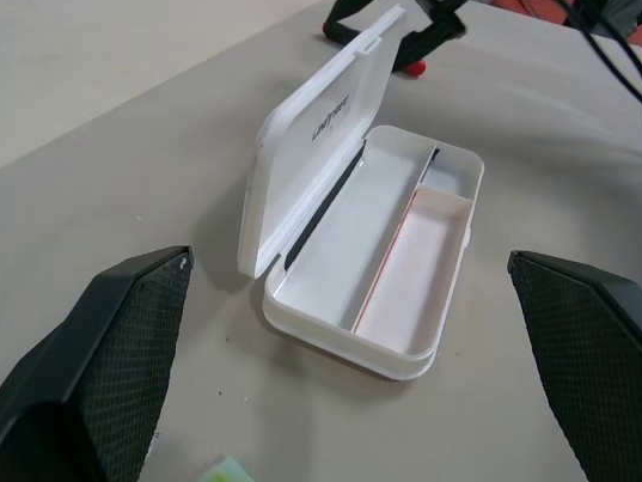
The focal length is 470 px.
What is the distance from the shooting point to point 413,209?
0.300 m

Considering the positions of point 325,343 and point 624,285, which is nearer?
point 624,285

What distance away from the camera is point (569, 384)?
0.257 ft

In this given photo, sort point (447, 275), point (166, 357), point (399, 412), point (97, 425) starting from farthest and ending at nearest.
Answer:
point (447, 275)
point (399, 412)
point (166, 357)
point (97, 425)

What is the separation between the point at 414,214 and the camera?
0.971ft

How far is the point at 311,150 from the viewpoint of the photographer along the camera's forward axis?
22.9 cm

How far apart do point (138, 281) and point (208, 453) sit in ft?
0.403

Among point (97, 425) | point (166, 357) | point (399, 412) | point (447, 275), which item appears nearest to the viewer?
point (97, 425)

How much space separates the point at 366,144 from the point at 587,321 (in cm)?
28.4

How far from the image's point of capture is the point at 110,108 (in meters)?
0.352

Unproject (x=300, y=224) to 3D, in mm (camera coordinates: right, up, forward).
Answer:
(-11, 9, 259)

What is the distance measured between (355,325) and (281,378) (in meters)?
0.042

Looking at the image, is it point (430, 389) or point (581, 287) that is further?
point (430, 389)

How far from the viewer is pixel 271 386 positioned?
0.199 metres

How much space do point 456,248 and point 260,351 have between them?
128 mm

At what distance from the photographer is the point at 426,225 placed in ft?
0.949

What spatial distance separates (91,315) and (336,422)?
14.2cm

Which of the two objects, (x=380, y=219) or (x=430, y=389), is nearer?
(x=430, y=389)

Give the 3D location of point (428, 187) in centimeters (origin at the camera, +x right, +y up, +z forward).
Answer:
(6.9, 3.5, 30.1)

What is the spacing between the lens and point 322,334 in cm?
21.2

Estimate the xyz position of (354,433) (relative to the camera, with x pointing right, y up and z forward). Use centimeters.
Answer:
(1.3, -7.6, 18.6)

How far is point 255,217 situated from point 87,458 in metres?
0.139

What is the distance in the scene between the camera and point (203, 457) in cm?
17.3
